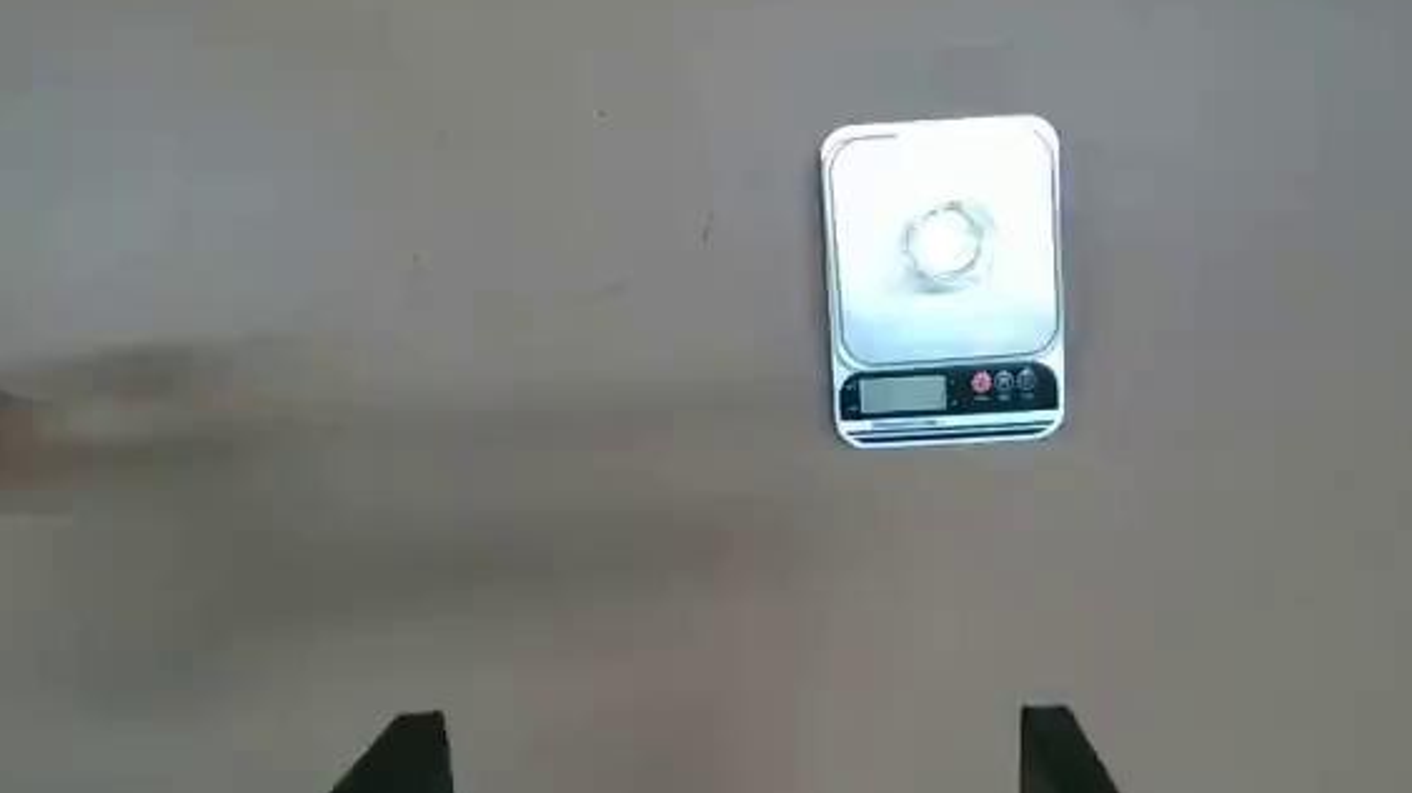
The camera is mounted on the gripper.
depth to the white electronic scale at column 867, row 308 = 604 mm
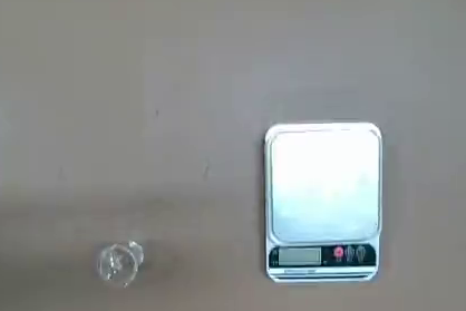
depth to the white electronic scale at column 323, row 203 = 540 mm
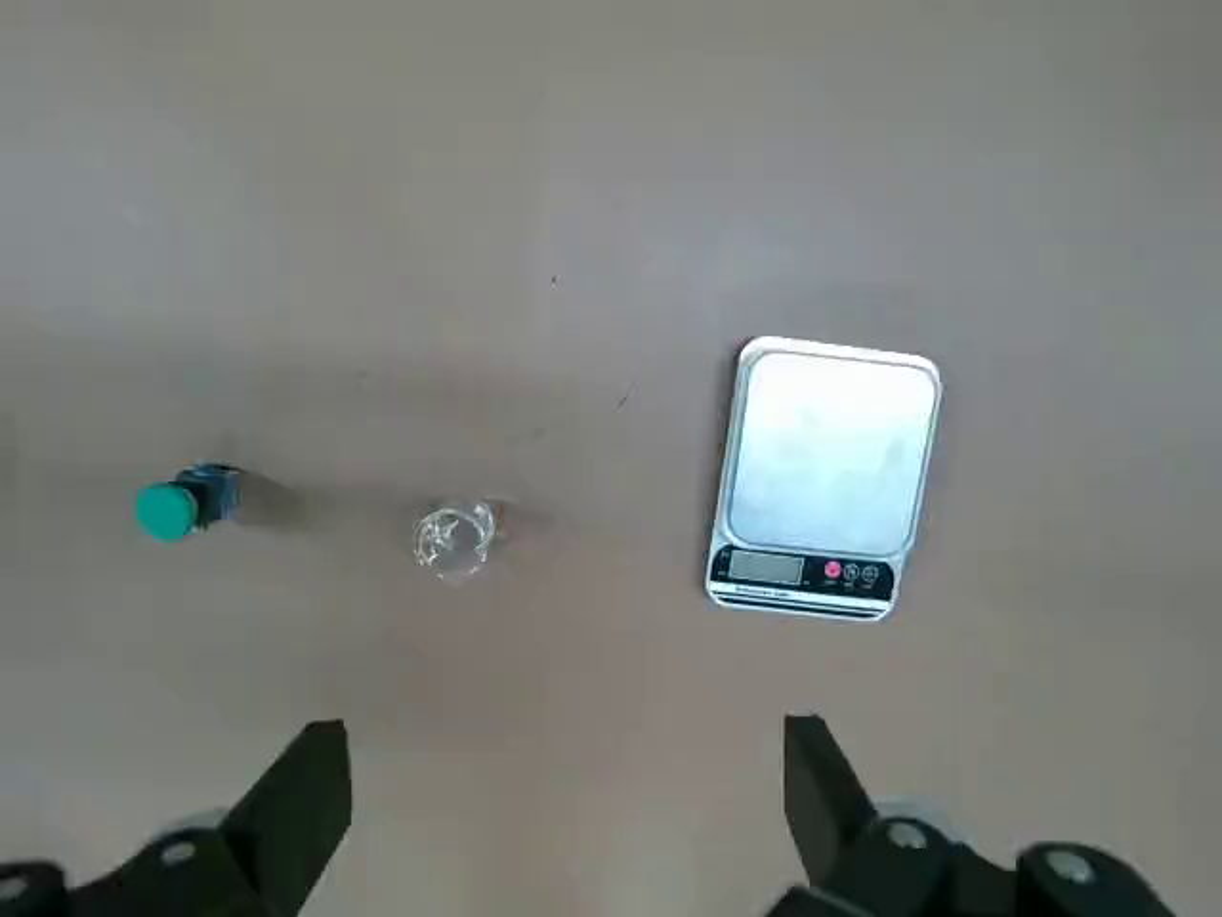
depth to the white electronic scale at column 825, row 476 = 529 mm
